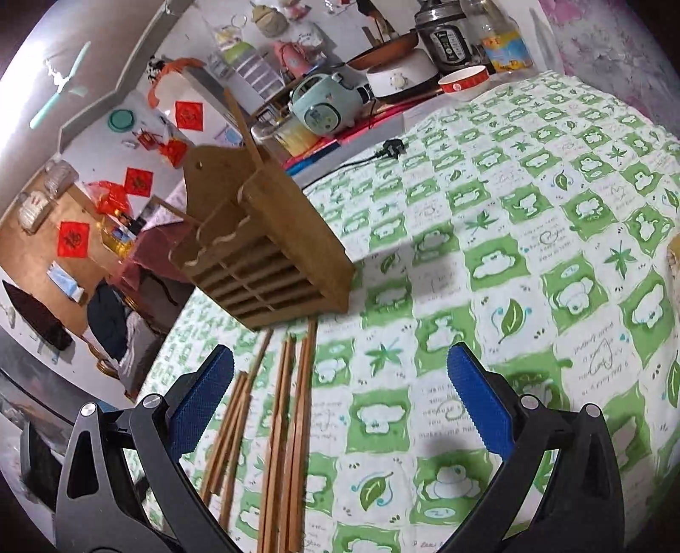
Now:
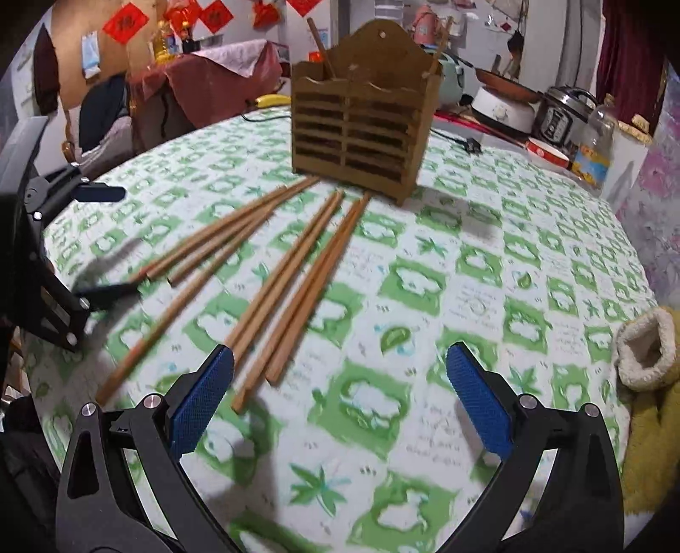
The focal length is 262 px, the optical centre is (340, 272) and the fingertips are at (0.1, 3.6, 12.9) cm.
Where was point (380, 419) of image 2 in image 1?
out of view
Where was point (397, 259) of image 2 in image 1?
[354, 398]
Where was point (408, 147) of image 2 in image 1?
[298, 267]
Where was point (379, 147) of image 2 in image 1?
[280, 283]
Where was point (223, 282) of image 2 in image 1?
[242, 482]
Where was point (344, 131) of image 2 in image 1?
[246, 287]
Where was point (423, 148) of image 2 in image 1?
[320, 244]
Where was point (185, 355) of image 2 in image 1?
[244, 542]
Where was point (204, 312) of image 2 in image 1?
[242, 510]
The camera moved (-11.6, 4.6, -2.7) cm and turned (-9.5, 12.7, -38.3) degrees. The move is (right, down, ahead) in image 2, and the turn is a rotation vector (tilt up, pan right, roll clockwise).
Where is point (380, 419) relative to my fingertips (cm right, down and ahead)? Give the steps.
Same point in image 1: out of view, so can't triangulate
Depth ≈ 11.5 cm
Right of the camera ≈ 2.0 cm
Down from the camera ≈ 7.3 cm
From the fingertips = (right, down, depth) − fingertips = (2.0, 7.3, 11.5) − (0.1, 3.6, 12.9) = (1.9, 3.7, -1.4) cm
Between the fingers? no
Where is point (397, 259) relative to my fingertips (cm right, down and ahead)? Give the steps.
Same point in image 1: (354, 398)
Lens distortion: small
With the camera's turn undone = (354, 398) rotated by (9.5, -12.7, 38.3) degrees = (234, 319)
Parallax in x = 234 − 397 = -163 px
Pixels from centre = 234 − 340 = -106 px
Depth = (focal length × move right − pixels from centre × move ahead) ÷ parallax = (262 × (-11.6) − (-106) × (-2.7)) ÷ (-163) = (-3039.2 − 286.2) ÷ (-163) = -3325.4 ÷ (-163) = 20.4 cm
Right of the camera = (x − centre x) × depth ÷ focal length = (397 − 340) × 20.4 ÷ 262 = 4.4 cm
Down from the camera = (y − centre y) × depth ÷ focal length = (259 − 272) × 20.4 ÷ 262 = -1.0 cm
From the fingertips = (right, down, depth) − fingertips = (4.4, -1.0, 20.4) − (0.1, 3.6, 12.9) = (4.3, -4.6, 7.5) cm
Between the fingers? no
